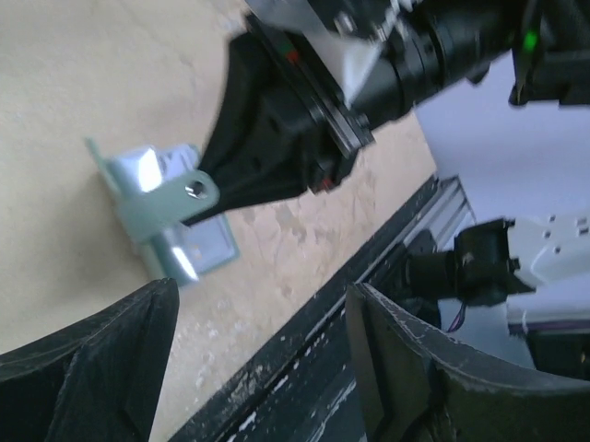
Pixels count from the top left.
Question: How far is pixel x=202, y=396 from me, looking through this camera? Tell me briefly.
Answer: In camera coordinates, pixel x=202, y=396 has a depth of 11.7 inches.

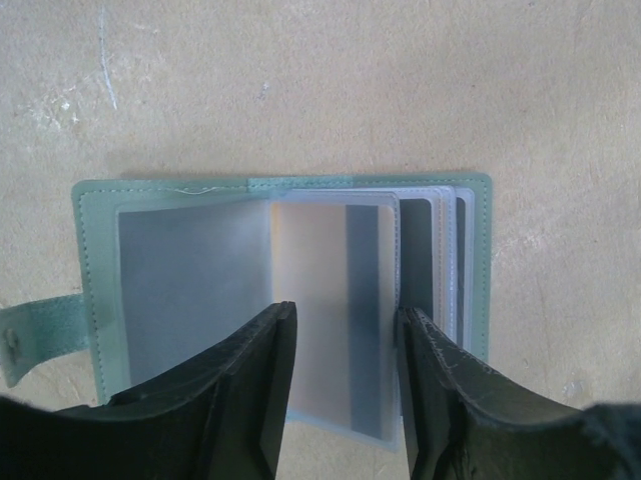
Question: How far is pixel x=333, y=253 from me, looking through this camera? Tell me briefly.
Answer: In camera coordinates, pixel x=333, y=253 has a depth of 6.2 inches.

